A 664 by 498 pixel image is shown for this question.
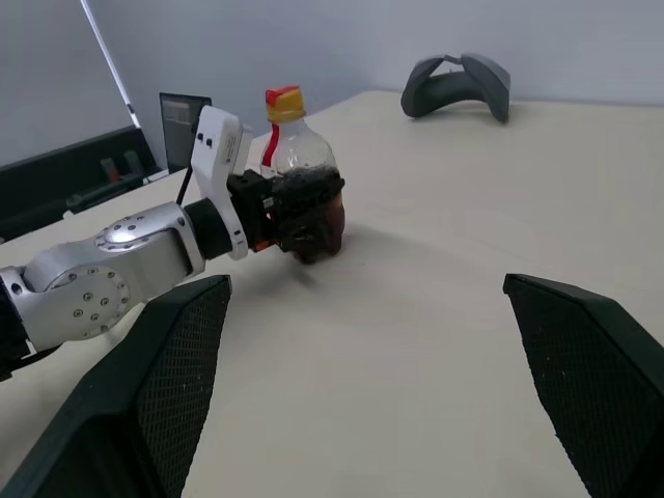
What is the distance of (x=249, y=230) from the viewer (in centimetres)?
32.8

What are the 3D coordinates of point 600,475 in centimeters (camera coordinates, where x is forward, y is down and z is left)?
(6.8, 3.8, -4.7)

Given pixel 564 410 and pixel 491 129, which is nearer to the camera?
pixel 564 410

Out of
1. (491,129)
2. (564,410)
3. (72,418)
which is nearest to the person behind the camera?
(72,418)

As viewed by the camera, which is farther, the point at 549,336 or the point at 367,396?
the point at 367,396

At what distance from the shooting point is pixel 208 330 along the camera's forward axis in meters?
0.085

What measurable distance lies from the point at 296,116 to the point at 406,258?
15.3 cm

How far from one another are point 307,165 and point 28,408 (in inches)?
11.13

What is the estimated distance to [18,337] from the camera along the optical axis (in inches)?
9.76

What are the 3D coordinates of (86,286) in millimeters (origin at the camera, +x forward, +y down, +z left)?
(260, 24, 152)

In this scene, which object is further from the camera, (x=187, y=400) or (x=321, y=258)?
(x=321, y=258)

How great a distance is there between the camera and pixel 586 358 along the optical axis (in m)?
0.072

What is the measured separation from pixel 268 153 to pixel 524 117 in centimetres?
43.1

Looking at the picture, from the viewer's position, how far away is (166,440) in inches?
2.55

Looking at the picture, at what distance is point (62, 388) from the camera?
31.2 centimetres

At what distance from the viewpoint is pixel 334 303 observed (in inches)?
13.02

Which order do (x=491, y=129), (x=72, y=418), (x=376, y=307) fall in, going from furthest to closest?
(x=491, y=129) → (x=376, y=307) → (x=72, y=418)

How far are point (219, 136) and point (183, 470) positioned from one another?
244 millimetres

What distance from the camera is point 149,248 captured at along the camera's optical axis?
0.282 m

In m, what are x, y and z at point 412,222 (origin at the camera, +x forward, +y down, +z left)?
(0.409, -0.027, -0.088)

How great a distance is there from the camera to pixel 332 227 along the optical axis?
372 millimetres

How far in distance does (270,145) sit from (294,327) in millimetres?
151

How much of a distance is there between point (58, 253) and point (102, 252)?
0.084 feet
